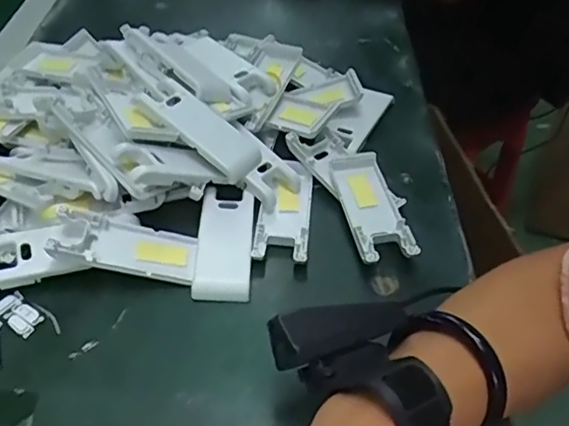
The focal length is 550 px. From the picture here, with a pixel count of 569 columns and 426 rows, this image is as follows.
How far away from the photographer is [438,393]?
26.1 centimetres

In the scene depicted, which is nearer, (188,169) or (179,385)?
(179,385)

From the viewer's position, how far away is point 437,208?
0.428m

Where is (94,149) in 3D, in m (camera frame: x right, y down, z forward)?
(-0.136, -0.045, 0.397)

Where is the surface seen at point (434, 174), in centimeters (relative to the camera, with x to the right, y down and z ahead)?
(12.2, -3.1, 45.1)

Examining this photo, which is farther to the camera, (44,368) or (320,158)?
(320,158)

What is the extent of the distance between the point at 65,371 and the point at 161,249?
0.101 metres

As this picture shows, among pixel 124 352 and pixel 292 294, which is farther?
pixel 292 294

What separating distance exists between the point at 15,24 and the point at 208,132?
1.095 feet

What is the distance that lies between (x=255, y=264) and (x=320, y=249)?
4.9cm

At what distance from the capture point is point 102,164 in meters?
0.395

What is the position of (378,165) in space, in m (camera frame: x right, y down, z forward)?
(0.075, -0.038, 0.442)

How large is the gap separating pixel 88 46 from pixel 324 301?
338mm

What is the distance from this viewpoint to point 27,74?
49.0 centimetres

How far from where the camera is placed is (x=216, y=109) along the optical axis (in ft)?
1.450

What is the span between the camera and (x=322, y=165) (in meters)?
0.442

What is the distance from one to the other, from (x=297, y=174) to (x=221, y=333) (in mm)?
148

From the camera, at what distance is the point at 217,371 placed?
1.110 ft

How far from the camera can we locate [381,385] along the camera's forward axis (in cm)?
25.5

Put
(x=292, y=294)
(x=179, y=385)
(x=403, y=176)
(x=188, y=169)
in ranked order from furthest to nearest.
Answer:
(x=403, y=176) > (x=188, y=169) > (x=292, y=294) > (x=179, y=385)

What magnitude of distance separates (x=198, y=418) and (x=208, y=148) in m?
0.192

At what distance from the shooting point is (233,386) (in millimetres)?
332

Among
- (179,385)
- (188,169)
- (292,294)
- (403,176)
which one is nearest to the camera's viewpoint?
(179,385)
